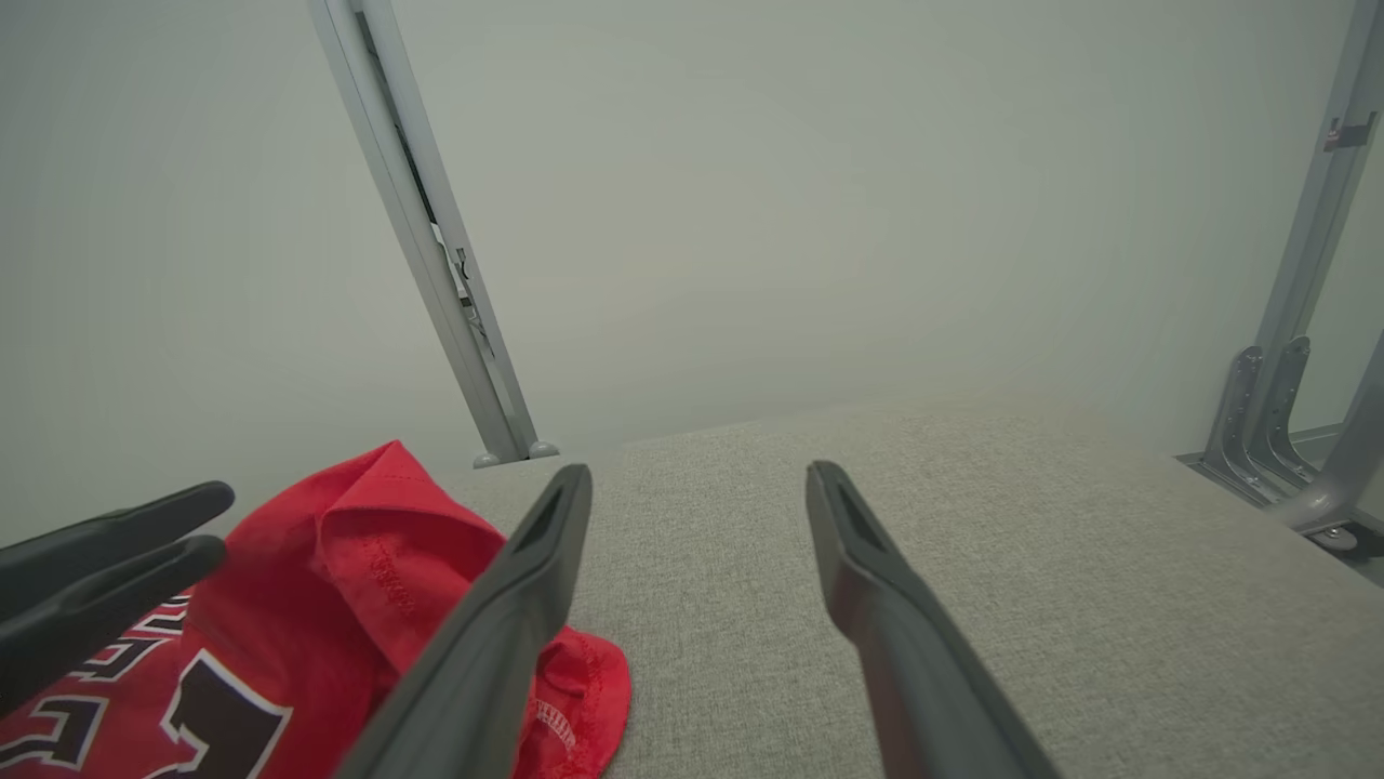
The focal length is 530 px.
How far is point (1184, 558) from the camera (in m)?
0.24
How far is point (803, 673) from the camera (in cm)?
20.8
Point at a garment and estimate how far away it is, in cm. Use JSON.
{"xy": [358, 563], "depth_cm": 16.3}
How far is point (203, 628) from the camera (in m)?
0.16
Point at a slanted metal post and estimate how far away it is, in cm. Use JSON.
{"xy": [431, 269], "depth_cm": 62.2}
